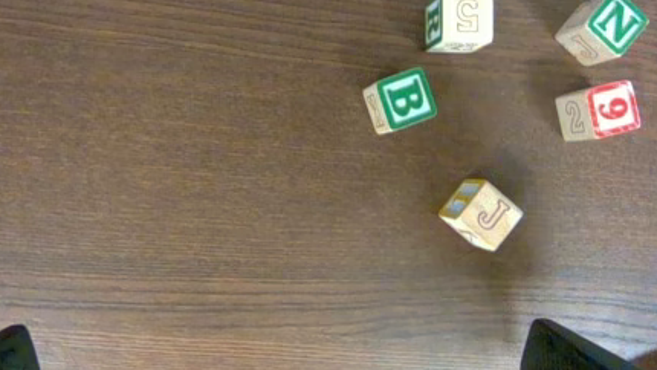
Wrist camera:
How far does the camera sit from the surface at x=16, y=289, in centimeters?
roughly 28.6 cm
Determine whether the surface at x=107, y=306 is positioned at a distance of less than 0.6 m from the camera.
yep
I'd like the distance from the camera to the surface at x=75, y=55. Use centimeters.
roughly 28.8 cm
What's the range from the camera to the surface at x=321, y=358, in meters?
roughly 0.319 m
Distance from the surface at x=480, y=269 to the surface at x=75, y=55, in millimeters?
roughly 289 mm
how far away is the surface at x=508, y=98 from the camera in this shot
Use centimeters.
roughly 33.3 cm
